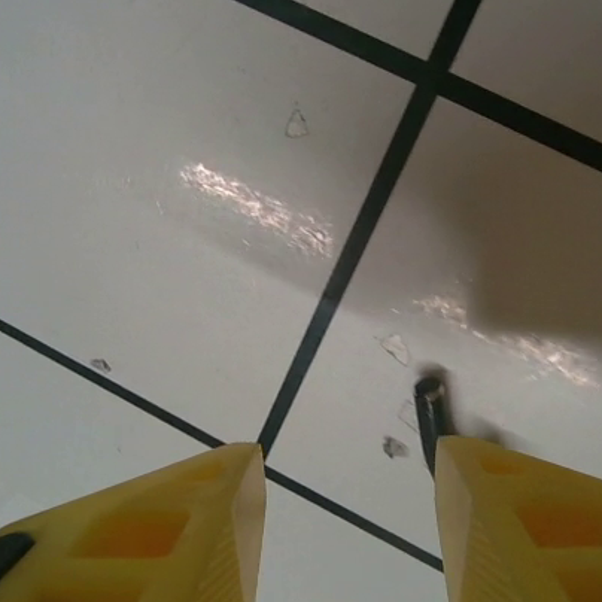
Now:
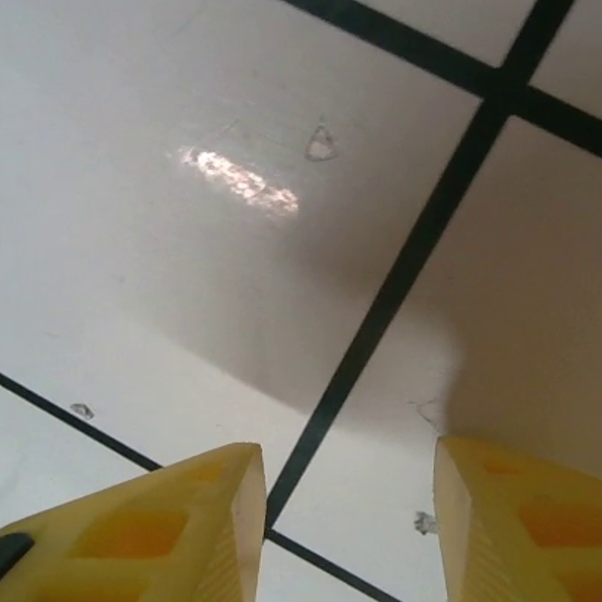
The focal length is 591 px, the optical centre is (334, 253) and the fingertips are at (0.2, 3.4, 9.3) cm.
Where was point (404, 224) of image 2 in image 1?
[362, 186]
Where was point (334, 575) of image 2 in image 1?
[318, 504]
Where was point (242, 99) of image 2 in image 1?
[233, 91]
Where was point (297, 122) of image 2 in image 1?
[277, 108]
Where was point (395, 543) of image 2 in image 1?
[368, 467]
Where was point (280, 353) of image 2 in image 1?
[268, 301]
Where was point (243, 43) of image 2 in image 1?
[235, 47]
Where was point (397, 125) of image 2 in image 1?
[354, 107]
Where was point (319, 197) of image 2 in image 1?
[296, 168]
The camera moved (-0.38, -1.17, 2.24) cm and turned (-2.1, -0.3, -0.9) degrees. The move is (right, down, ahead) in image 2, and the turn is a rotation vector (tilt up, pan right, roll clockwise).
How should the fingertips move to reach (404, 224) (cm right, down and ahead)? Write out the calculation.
In image 1: (362, 186)
Lens distortion: small
Corrected for the turn = (362, 186) rotated by (2.1, 0.3, 0.9) degrees = (366, 164)
Shift in y = 164 − 224 = -60 px
Pixels from centre = 164 − 253 = -89 px
Depth = (focal length × move down − pixels from centre × move ahead) ÷ shift = (591 × (-1.17) − (-89) × 2.24) ÷ (-60) = (-691.47 − (-199.36)) ÷ (-60) = -492.11 ÷ (-60) = 8.2 cm
Right of the camera = (x − centre x) × depth ÷ focal length = (404 − 334) × 8.2 ÷ 591 = 1.0 cm
Down from the camera = (y − centre y) × depth ÷ focal length = (224 − 253) × 8.2 ÷ 591 = -0.4 cm
From the fingertips = (right, down, depth) − fingertips = (1.0, -0.4, 8.2) − (0.2, 3.4, 9.3) = (0.8, -3.8, -1.1) cm
Between the fingers? no
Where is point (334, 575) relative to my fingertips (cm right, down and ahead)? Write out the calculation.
In image 1: (318, 504)
Lens distortion: small
Corrected for the turn = (318, 504) rotated by (2.1, 0.3, 0.9) degrees = (318, 479)
Shift in y = 479 − 575 = -96 px
Pixels from centre = 479 − 253 = 226 px
Depth = (focal length × move down − pixels from centre × move ahead) ÷ shift = (591 × (-1.17) − 226 × 2.24) ÷ (-96) = (-691.47 − 506.24) ÷ (-96) = -1197.71 ÷ (-96) = 12.5 cm
Right of the camera = (x − centre x) × depth ÷ focal length = (334 − 334) × 12.5 ÷ 591 = 0.0 cm
Down from the camera = (y − centre y) × depth ÷ focal length = (575 − 253) × 12.5 ÷ 591 = 6.8 cm
From the fingertips = (right, down, depth) − fingertips = (0.0, 6.8, 12.5) − (0.2, 3.4, 9.3) = (-0.2, 3.4, 3.2) cm
Between the fingers? no
